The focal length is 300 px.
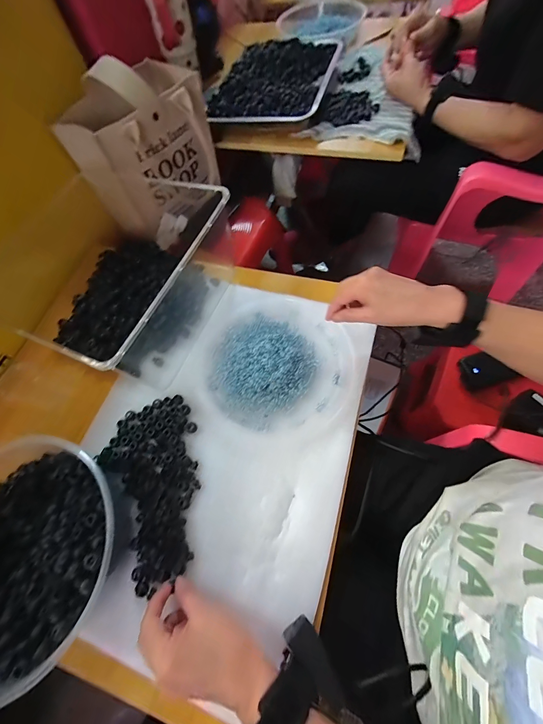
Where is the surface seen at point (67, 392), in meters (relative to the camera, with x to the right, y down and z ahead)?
(-0.359, 0.053, 0.533)

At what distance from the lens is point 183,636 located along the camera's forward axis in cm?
30.6

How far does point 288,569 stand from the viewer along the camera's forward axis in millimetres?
383

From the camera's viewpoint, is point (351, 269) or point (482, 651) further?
point (351, 269)

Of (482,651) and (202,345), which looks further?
(202,345)

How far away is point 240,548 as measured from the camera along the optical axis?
1.265 ft

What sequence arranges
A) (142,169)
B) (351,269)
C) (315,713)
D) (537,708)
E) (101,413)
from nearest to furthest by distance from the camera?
(537,708), (315,713), (101,413), (142,169), (351,269)

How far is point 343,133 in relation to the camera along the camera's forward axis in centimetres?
65.4

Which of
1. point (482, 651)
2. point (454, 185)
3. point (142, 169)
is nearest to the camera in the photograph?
point (482, 651)

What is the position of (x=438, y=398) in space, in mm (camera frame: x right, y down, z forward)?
(408, 89, 740)

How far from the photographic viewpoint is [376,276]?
383 millimetres

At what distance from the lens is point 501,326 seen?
1.120ft

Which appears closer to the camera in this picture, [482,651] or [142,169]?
[482,651]

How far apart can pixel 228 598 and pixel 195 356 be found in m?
0.335

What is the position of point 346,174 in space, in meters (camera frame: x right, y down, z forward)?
(0.184, -0.460, 0.741)

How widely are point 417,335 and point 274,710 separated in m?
0.442

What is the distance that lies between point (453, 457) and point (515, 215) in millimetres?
666

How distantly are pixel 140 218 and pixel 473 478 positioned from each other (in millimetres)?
753

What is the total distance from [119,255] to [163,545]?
527 millimetres

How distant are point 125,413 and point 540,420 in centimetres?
76.4

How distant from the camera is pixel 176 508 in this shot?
413 millimetres

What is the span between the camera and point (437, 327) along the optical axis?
37.1 centimetres

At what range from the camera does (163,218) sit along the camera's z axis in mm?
682
